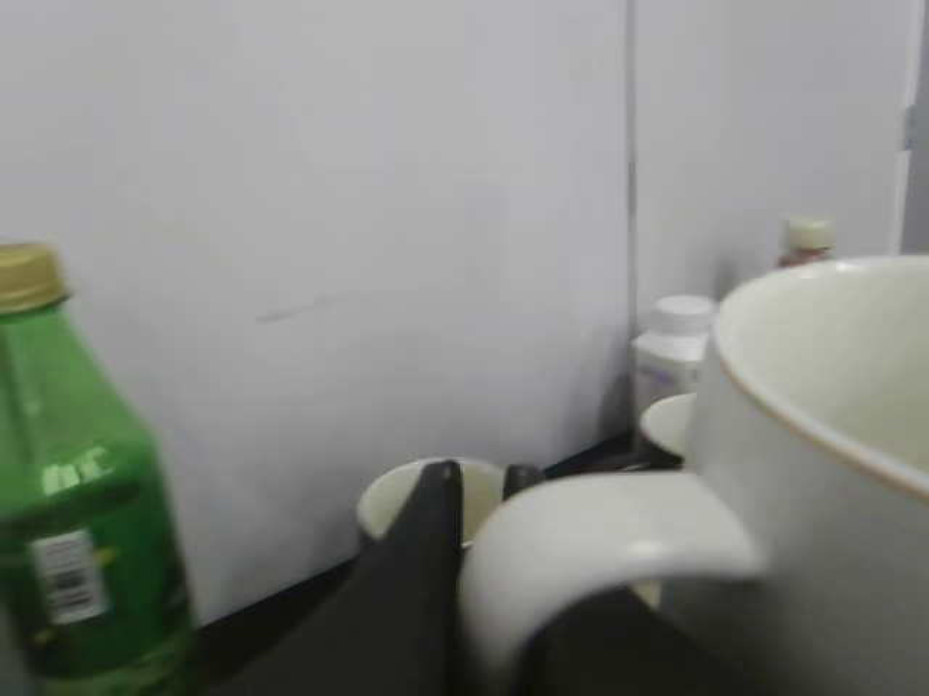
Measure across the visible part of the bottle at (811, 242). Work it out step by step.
True size ≈ 3.4 cm
Opposite edges: (786, 242), (832, 242)
Size in the image = 832 − 786 = 46 px
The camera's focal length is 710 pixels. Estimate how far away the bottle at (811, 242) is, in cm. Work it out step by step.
Distance from the camera = focal length × true size ÷ size in the image = 710 × 3.4 ÷ 46 = 52.5 cm
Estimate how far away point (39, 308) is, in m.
0.251
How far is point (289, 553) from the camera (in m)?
0.416
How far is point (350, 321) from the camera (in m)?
0.403
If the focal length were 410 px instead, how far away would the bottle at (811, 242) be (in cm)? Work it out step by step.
Distance from the camera = focal length × true size ÷ size in the image = 410 × 3.4 ÷ 46 = 30.3 cm
